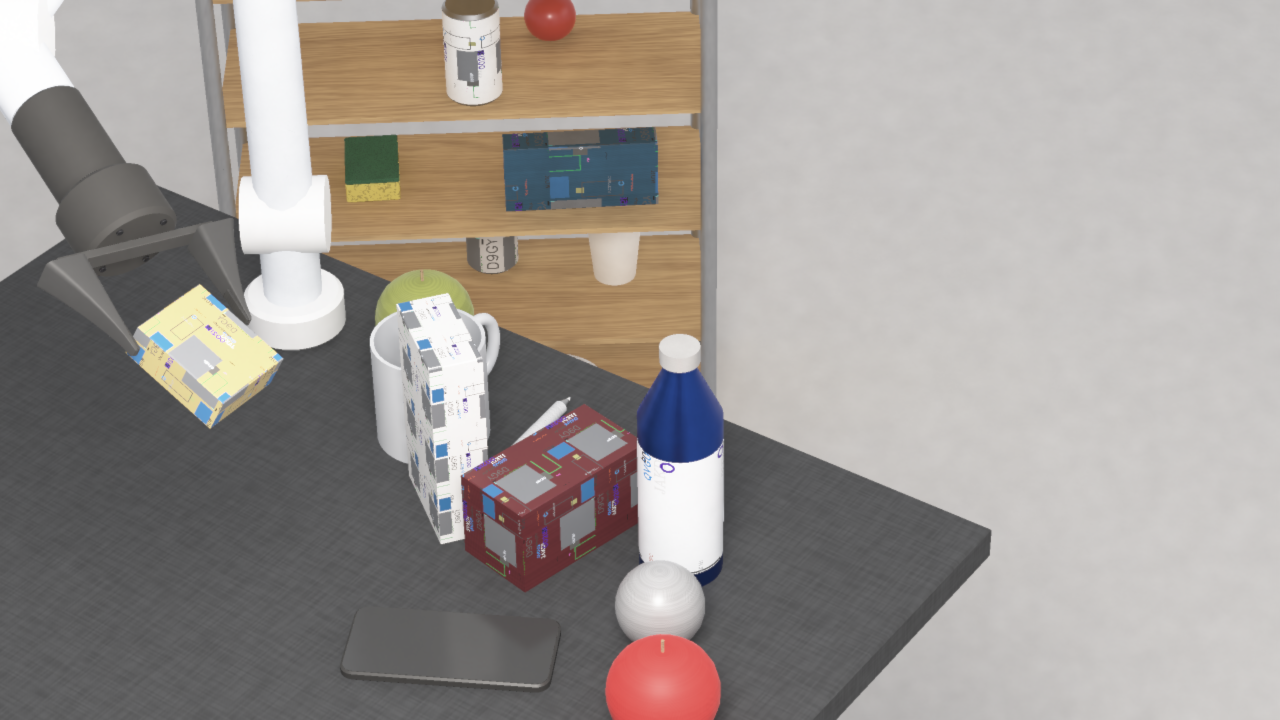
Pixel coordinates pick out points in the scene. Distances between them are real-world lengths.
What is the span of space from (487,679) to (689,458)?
219 millimetres

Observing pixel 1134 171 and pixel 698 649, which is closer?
pixel 698 649

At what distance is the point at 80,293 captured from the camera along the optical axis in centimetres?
192.2

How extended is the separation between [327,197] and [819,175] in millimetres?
1903

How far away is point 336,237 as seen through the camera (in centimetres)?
362.0

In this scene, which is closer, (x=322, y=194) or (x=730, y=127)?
(x=322, y=194)

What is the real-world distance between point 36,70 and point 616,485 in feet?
1.863

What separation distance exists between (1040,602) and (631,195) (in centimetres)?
69.2

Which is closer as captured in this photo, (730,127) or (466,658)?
(466,658)

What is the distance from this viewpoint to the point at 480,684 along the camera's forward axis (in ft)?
7.210

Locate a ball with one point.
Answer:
(659, 601)

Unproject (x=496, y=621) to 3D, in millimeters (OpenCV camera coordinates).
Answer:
(-107, 195, 2249)

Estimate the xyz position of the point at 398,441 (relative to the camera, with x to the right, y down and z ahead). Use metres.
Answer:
(-0.193, 0.065, 2.407)

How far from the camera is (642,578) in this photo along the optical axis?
2201mm

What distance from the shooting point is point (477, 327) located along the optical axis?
241.0 centimetres

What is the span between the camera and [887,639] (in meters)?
2.242

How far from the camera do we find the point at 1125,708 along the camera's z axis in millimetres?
3433

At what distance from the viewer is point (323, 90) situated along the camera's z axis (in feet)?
11.722
